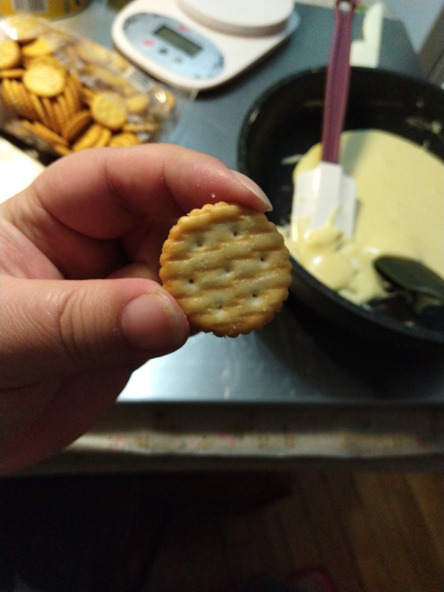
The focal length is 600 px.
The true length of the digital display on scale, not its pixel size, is 4.4 centimetres.
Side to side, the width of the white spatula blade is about 5.5 centimetres.
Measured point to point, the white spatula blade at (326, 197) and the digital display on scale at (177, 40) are 22.1 centimetres apart.
